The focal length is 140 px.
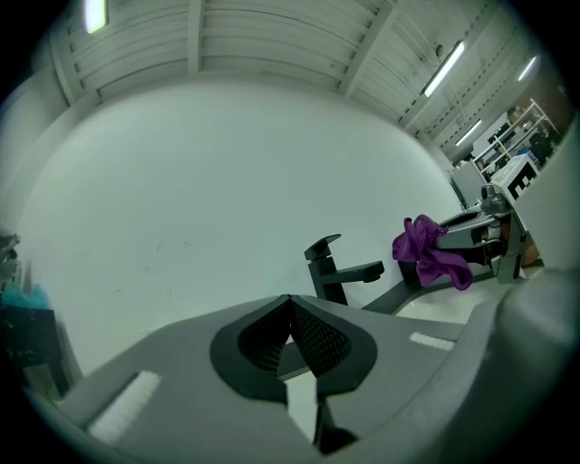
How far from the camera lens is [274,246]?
31.3 cm

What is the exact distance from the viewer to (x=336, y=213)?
39.5 cm

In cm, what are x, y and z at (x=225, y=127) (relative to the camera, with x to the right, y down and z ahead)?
(-25.7, -40.3, 43.3)

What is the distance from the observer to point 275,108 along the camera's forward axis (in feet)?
1.879

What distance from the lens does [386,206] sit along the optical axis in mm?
481

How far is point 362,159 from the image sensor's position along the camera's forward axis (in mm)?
553

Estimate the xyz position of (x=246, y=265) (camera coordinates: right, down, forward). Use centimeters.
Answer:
(-9.4, 7.8, 28.1)

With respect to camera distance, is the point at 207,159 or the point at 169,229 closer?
the point at 169,229

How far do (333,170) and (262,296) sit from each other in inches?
18.15

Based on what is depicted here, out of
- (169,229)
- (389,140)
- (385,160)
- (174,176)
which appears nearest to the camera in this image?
(169,229)

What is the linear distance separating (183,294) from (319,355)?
11.43 inches

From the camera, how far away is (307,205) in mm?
378

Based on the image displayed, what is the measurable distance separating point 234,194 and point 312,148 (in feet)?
1.176

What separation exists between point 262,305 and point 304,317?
31mm

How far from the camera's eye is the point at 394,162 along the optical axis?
67.4cm

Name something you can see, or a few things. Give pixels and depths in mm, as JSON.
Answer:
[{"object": "faucet", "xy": [327, 269], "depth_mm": 253}]

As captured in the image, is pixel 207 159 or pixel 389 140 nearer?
pixel 207 159

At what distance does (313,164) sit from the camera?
44.9 centimetres
